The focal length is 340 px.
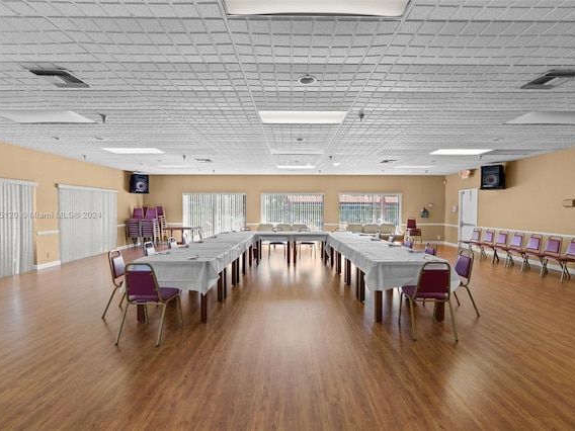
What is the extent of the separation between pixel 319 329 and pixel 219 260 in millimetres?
1628

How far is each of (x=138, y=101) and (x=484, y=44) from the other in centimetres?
386

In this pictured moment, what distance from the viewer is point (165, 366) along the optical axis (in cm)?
310

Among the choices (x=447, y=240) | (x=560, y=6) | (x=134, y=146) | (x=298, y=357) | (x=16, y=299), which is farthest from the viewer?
(x=447, y=240)

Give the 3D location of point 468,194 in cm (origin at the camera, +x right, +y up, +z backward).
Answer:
(638, 73, -1170)

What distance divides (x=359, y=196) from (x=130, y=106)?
35.1 ft

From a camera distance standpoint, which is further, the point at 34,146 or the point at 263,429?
the point at 34,146

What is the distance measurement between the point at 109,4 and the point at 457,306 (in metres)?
5.31

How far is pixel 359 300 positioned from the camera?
5138 mm

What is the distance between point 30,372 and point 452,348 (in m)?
4.00

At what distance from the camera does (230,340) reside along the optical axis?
369 centimetres

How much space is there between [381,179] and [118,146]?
982 cm

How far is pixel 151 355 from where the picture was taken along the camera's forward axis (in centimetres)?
334

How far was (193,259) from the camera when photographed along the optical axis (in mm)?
4218

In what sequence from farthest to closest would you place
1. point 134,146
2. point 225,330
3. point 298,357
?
1. point 134,146
2. point 225,330
3. point 298,357

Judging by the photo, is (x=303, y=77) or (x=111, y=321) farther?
(x=111, y=321)

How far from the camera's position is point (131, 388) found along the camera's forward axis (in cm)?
275

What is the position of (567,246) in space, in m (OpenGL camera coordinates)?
(6.29, -0.69, -7.39)

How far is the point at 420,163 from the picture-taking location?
994 centimetres

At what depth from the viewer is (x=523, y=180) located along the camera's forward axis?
885 cm

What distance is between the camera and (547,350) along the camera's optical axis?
337 cm

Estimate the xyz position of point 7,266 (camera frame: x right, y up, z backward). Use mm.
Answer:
(-5913, -1080, -7258)

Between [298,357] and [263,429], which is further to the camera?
[298,357]
